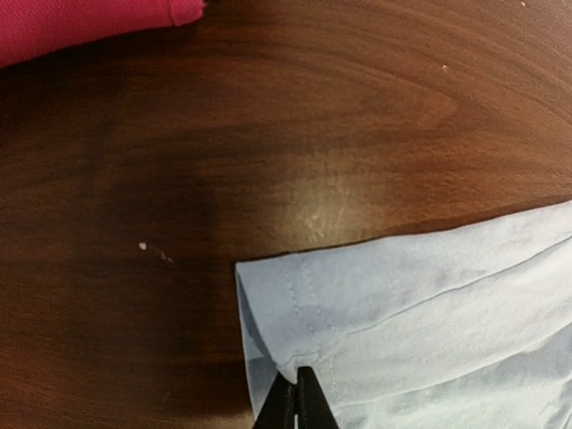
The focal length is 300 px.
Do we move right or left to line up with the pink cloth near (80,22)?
Left

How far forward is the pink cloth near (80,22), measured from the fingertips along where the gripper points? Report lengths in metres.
0.020 m

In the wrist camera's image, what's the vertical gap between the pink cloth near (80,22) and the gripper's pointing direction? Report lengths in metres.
0.118 m up

